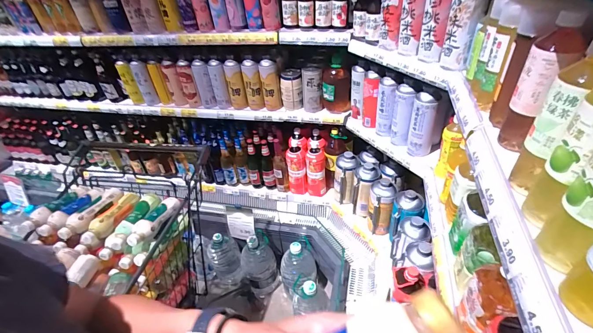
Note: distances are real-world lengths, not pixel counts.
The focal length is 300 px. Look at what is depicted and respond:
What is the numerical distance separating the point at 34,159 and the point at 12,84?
0.487 meters

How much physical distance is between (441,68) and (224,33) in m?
0.827

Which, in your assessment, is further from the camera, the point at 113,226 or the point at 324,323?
the point at 113,226

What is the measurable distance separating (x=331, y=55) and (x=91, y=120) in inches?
60.23

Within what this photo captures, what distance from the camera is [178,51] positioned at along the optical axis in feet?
4.487

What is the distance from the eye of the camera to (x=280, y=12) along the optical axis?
1.131 metres

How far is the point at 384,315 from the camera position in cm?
23.4

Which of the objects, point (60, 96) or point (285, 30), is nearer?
point (285, 30)

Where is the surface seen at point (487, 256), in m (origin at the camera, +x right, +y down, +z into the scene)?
(0.351, 0.167, 0.548)

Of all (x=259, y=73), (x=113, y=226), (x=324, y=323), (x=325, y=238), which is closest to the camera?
(x=324, y=323)

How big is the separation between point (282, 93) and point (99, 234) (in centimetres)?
88.2

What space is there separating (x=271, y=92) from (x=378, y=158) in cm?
57.2

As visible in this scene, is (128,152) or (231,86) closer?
(231,86)

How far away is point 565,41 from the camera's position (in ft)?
1.374

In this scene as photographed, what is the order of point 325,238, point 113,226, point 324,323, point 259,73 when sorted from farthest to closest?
point 325,238 > point 259,73 > point 113,226 > point 324,323

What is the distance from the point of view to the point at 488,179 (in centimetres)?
48.7

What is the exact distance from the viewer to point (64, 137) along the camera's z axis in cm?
183.3

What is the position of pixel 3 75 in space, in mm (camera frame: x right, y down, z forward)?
(-1698, -527, 1725)

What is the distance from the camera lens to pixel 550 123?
36.9 centimetres

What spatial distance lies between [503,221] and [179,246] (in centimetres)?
91.8

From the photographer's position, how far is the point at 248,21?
3.850 feet

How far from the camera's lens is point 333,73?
121.8cm

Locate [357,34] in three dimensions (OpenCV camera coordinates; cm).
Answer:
(21.4, -46.5, 104.6)
